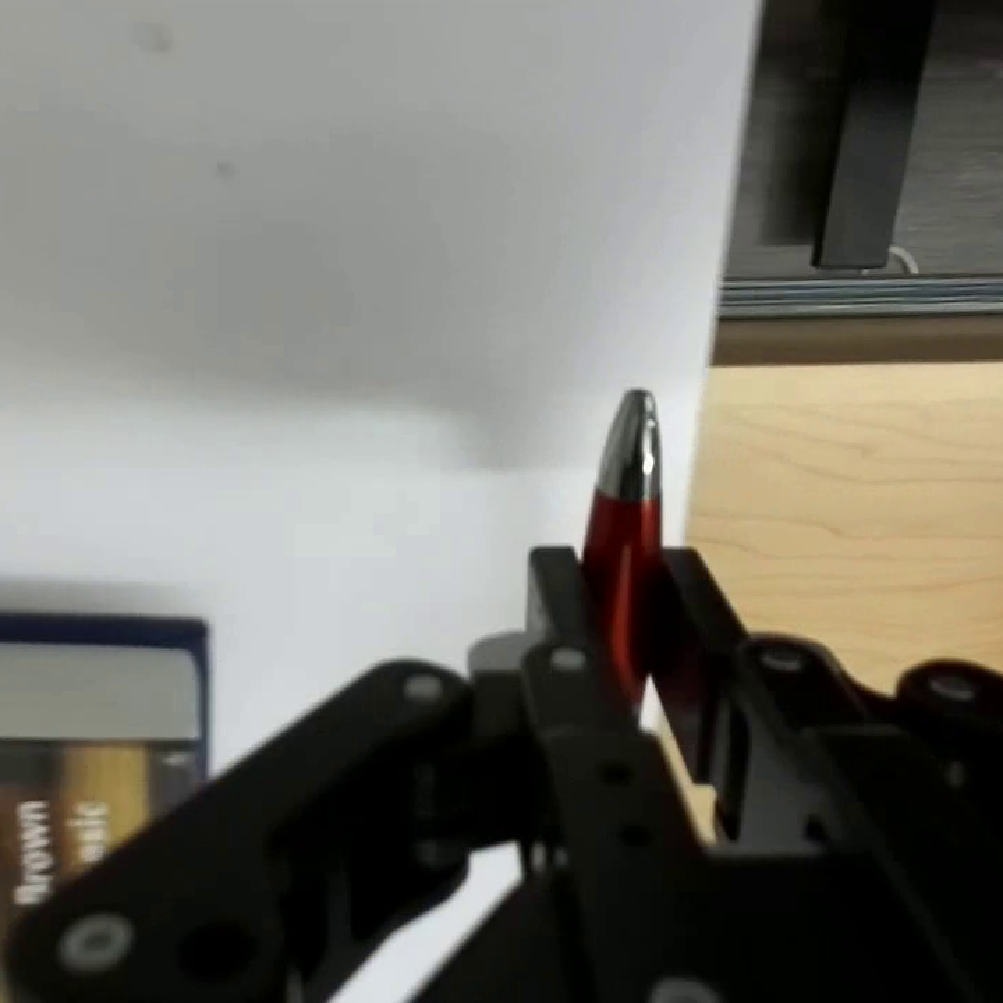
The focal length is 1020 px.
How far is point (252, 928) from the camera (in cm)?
8.6
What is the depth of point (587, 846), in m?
0.088
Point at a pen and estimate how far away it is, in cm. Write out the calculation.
Position in the image: (626, 537)
Endpoints: (585, 539), (661, 548)
Apparent span = √((661 - 585)² + (548 - 539)²) = 77 px
Actual span ≈ 1.2 cm
Distance from the camera = focal length × actual span / apparent span = 1020 × 1.2 / 77 = 15.9 cm
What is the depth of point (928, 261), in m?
1.066
